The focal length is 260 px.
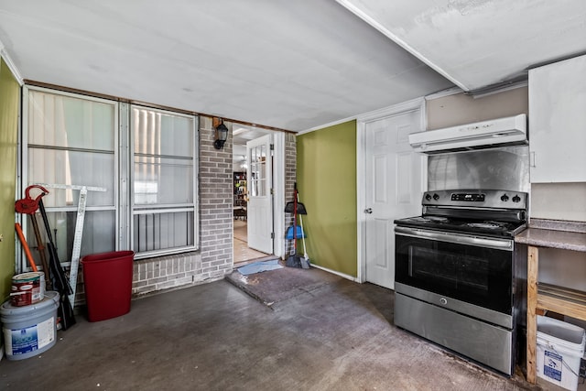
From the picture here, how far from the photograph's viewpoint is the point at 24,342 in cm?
198

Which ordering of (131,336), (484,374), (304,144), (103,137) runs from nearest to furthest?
(484,374) → (131,336) → (103,137) → (304,144)

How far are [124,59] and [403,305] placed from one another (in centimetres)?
309

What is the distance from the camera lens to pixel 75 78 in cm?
242

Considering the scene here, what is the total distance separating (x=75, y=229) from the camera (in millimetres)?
2742

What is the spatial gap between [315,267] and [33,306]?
3.23m

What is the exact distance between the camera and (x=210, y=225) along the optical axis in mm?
3629

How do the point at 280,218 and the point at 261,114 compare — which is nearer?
the point at 261,114

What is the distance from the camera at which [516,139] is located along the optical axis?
1.99 m

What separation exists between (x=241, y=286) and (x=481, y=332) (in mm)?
2494

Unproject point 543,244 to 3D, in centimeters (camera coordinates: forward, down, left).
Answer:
(158, 29, -151)

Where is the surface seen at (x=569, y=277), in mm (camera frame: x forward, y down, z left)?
(1906, 602, -2023)

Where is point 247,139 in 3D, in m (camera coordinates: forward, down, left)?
(6.16, -1.32, 1.07)

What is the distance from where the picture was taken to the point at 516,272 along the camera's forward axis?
70.7 inches

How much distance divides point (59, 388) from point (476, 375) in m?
2.76

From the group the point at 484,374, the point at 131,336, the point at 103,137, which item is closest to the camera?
the point at 484,374

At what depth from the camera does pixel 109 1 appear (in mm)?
1421

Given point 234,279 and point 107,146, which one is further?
point 234,279

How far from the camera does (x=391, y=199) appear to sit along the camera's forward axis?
3246mm

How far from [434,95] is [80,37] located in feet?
10.0

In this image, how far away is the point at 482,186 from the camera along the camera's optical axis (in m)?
2.38

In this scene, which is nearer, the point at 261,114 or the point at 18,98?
the point at 18,98

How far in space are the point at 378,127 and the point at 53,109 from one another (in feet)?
11.9
